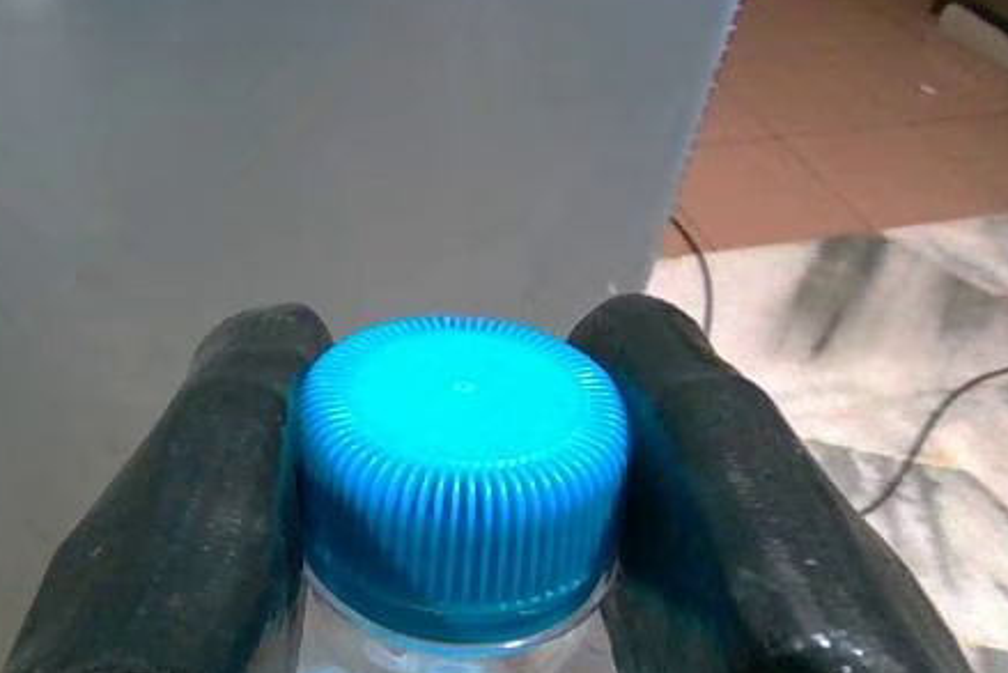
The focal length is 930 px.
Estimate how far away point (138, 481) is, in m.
0.064
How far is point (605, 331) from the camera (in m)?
0.091
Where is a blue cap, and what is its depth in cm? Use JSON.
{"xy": [464, 437], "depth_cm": 7.3}
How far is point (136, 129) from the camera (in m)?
0.252
